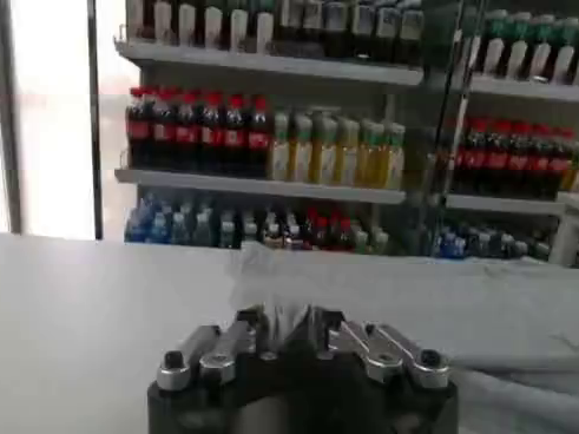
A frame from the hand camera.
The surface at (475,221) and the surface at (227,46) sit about 108 cm from each other.
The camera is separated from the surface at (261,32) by 112 cm.
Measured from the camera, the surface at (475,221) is 150 cm away.
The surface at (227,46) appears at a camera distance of 114 cm.
